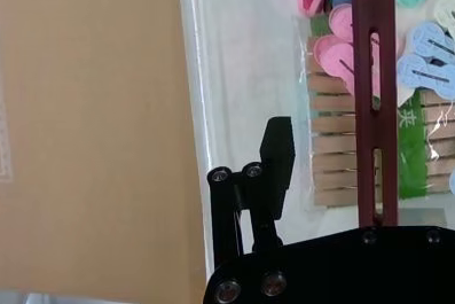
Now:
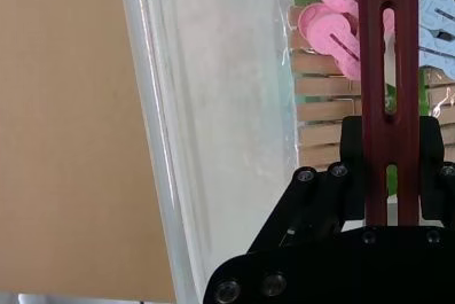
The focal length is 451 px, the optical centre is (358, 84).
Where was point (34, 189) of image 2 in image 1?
[60, 193]
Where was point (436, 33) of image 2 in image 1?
[429, 60]
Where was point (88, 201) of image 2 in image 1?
[109, 205]
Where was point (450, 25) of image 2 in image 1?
[441, 53]
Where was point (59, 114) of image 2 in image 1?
[90, 123]
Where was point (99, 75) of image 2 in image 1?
[129, 88]
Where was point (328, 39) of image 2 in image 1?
[338, 64]
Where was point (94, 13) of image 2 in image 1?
[130, 33]
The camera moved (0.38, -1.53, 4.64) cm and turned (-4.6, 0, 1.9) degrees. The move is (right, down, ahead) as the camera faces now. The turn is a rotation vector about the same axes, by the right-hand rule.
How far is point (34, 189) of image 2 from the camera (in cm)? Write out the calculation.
In image 1: (60, 193)
Lens distortion: small
With the camera's turn undone = (60, 193) rotated by (4.6, 0, -1.9) degrees = (68, 165)
Parallax in x = 68 - 34 = 34 px
Pixels from centre = 68 - 358 = -290 px
Depth = (focal length * move right - pixels from centre * move ahead) / parallax = (451 * 0.38 - (-290) * 4.64) / 34 = (171.38 - (-1345.6)) / 34 = 1516.98 / 34 = 44.6 cm
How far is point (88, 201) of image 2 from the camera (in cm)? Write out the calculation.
In image 1: (109, 205)
Lens distortion: small
With the camera's turn undone = (109, 205) rotated by (4.6, 0, -1.9) degrees = (117, 175)
Parallax in x = 117 - 88 = 29 px
Pixels from centre = 117 - 358 = -241 px
Depth = (focal length * move right - pixels from centre * move ahead) / parallax = (451 * 0.38 - (-241) * 4.64) / 29 = (171.38 - (-1118.24)) / 29 = 1289.62 / 29 = 44.5 cm
